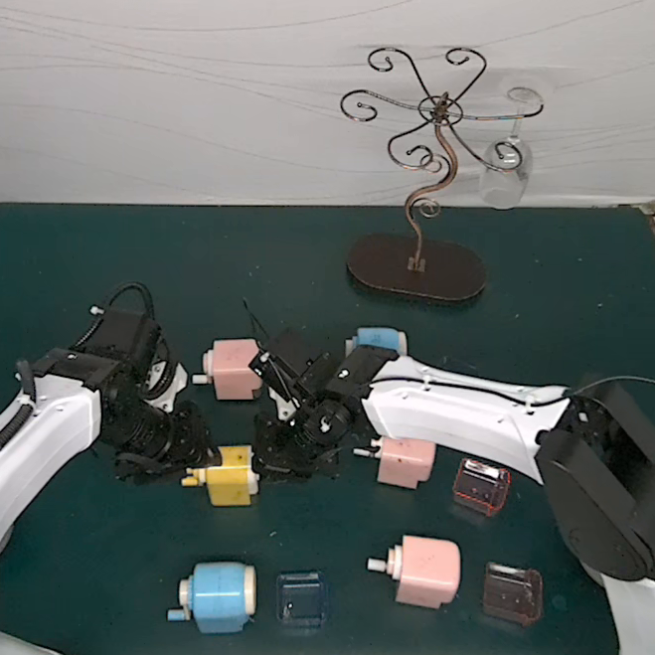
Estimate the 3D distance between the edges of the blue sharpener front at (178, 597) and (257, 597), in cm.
8.4
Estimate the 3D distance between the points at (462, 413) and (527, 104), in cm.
48.8
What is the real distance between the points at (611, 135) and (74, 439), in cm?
96.2
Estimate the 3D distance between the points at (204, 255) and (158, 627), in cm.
55.9
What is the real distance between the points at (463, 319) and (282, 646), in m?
0.524
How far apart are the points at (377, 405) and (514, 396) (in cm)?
12.5
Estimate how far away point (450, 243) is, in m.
1.174
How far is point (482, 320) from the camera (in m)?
1.109
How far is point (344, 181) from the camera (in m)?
1.251
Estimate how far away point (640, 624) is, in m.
0.593
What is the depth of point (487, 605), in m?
0.819
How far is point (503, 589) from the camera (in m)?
0.838
